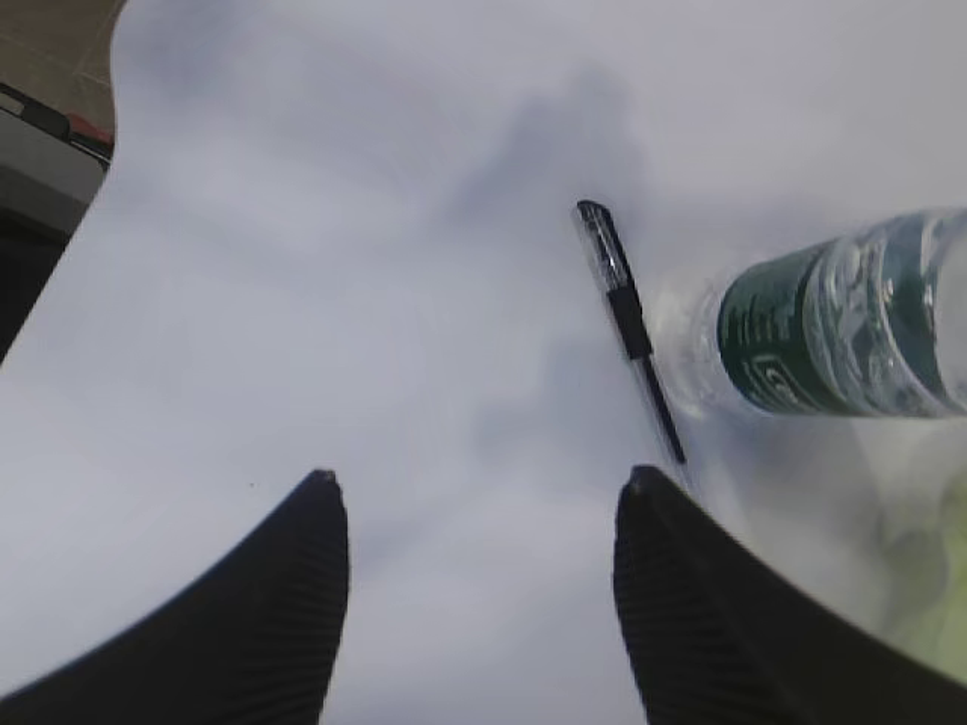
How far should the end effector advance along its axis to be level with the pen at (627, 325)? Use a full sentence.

The approach depth from the fingertips to the pen at (627, 325) is about 18.4 centimetres.

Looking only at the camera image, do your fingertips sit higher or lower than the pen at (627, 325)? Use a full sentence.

In the camera image, the fingertips appear lower than the pen at (627, 325).

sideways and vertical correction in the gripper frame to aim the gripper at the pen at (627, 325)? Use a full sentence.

The sideways and vertical offset from the gripper's axis to the pen at (627, 325) is 6.6 centimetres to the right and 5.3 centimetres down.

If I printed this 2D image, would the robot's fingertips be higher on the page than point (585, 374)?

No.

